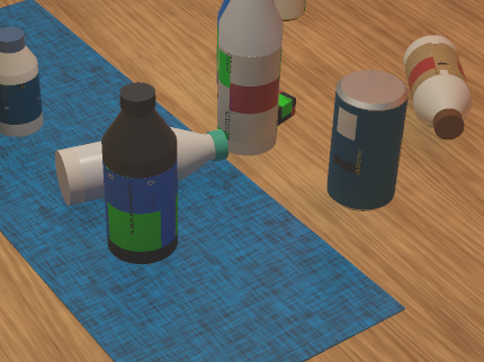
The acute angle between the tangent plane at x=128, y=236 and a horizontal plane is 90 degrees.
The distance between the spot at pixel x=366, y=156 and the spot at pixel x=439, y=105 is 6.1 in.
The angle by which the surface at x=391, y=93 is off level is 0 degrees.
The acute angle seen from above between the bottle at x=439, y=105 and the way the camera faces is 2 degrees.
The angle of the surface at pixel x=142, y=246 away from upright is 0 degrees.
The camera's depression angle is 37 degrees.
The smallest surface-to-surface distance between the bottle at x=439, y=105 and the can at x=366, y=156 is 2.9 in.
